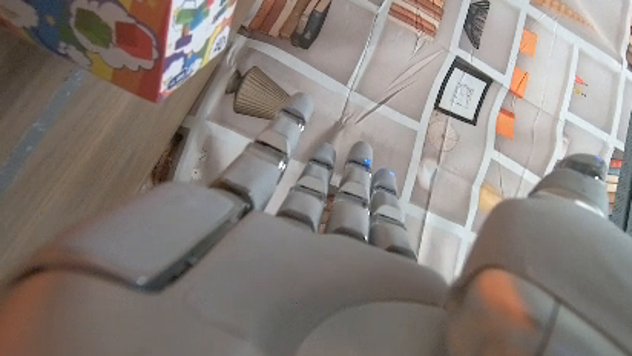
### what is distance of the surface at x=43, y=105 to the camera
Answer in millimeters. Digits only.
281

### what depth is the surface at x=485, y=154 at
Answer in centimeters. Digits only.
62.3

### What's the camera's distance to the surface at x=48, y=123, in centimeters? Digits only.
29.4

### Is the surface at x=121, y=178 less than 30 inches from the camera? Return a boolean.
True

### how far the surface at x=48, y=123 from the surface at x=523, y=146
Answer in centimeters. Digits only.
71.9

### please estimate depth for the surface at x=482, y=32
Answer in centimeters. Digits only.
65.7

